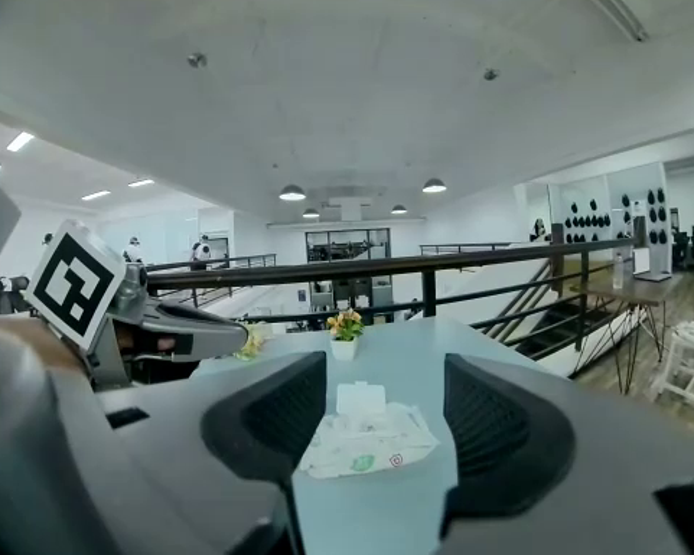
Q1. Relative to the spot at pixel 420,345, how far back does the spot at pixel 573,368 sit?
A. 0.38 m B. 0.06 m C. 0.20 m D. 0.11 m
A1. A.

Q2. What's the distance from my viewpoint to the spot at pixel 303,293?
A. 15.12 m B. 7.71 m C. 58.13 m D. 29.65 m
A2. B.

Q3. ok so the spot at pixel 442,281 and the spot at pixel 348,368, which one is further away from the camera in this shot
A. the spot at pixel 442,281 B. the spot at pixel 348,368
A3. A.

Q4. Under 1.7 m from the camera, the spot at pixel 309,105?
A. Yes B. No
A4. B.

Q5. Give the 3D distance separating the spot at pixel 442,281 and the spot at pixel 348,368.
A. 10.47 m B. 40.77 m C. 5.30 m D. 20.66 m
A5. C.

